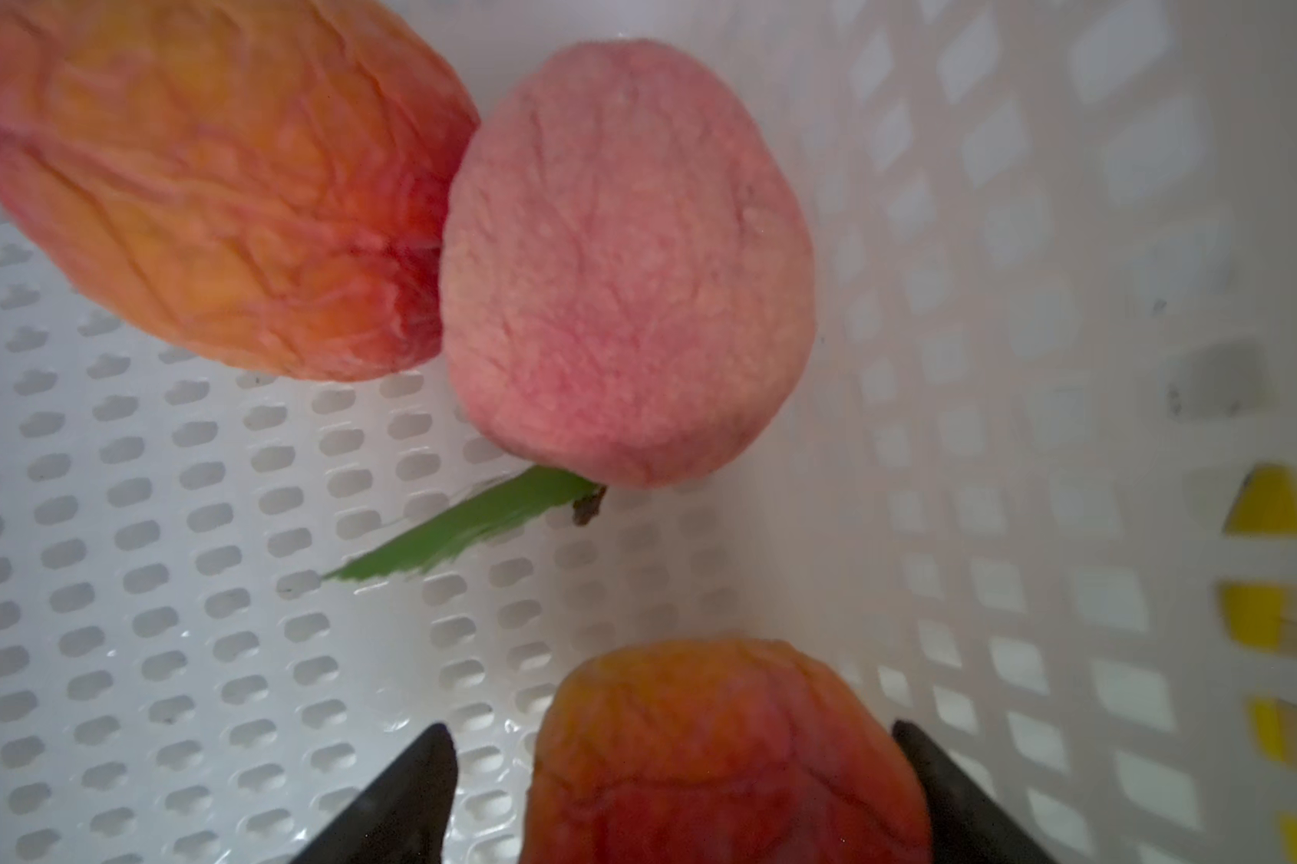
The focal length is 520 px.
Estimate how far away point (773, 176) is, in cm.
7.3
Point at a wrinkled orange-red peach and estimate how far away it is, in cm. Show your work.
Position in the image: (719, 789)
Opposite edges: (533, 780), (917, 780)
Apparent size = 917 - 533 = 384 px
Actual size ≈ 5.5 cm
Depth = focal length × actual size / apparent size = 520 × 5.5 / 384 = 7.4 cm
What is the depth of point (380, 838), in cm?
7.2
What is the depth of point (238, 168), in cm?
6.5
